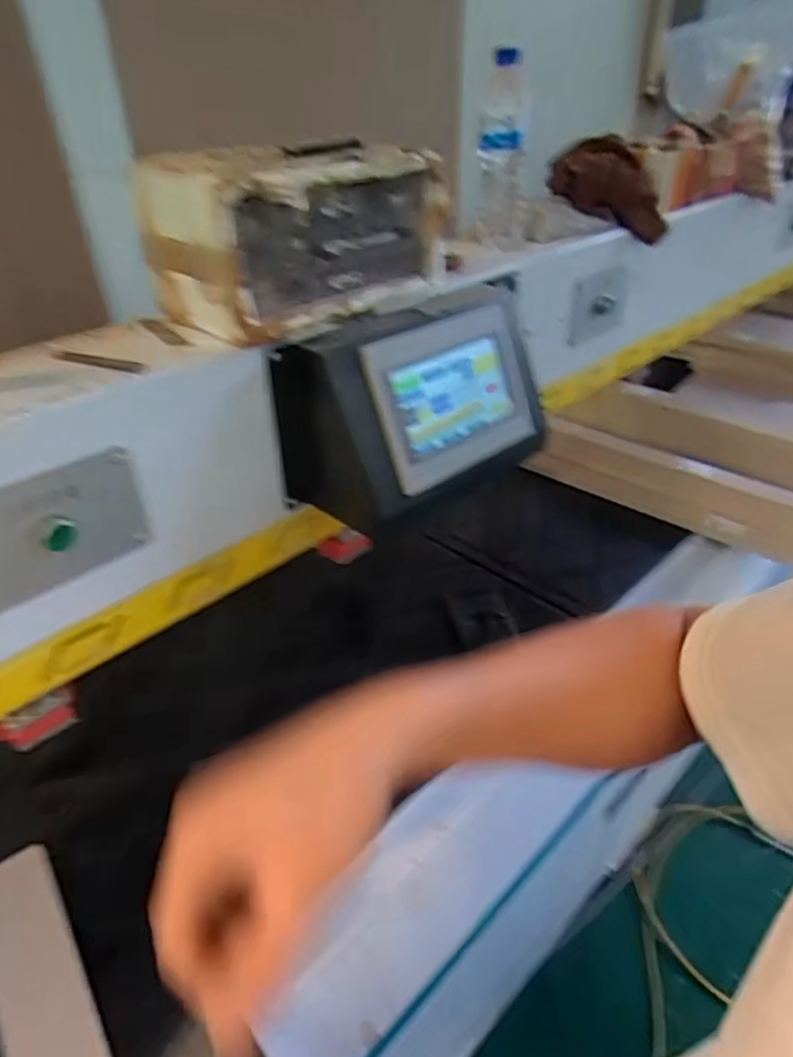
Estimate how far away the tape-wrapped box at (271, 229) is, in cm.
64.8
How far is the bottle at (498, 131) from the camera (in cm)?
84.7
